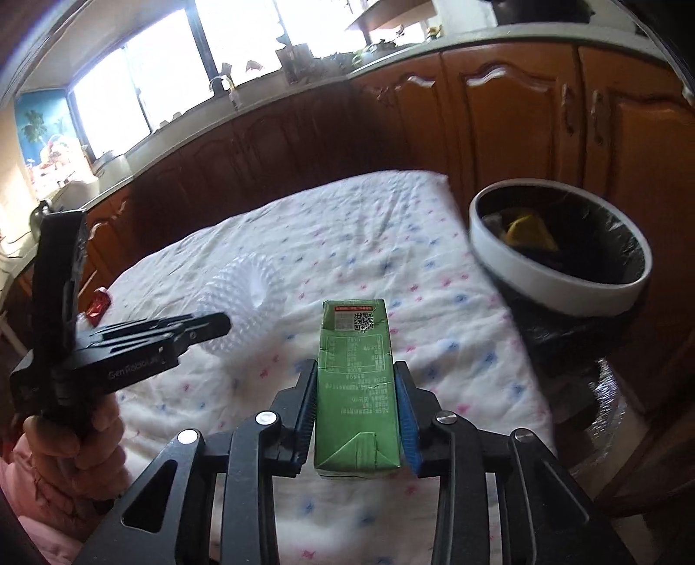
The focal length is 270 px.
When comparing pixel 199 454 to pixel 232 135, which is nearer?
pixel 199 454

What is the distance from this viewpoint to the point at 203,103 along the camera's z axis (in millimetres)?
1361

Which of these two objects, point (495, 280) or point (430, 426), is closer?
point (430, 426)

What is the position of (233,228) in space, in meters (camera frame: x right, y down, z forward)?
(-0.221, -0.127, 0.445)

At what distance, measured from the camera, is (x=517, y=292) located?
6.96 inches

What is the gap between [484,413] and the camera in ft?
0.421

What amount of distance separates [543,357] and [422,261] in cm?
13.5

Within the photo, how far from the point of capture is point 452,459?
2.37 inches

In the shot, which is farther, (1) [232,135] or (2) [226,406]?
(1) [232,135]

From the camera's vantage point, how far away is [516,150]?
506 mm

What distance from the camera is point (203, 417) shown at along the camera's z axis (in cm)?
17.6

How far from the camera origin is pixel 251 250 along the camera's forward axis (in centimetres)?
35.9

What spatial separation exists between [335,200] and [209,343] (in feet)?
0.944

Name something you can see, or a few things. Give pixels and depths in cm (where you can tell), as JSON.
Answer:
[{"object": "white-rimmed trash bin", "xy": [560, 278], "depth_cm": 14.0}, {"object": "green drink carton", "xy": [356, 391], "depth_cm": 10.4}, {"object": "small red wrapper", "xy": [99, 304]}]

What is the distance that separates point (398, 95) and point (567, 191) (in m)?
0.932

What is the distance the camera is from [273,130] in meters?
1.253

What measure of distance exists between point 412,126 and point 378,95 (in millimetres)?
302

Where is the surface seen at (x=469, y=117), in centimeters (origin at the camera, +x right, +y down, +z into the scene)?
(33.9, -52.7, 59.5)
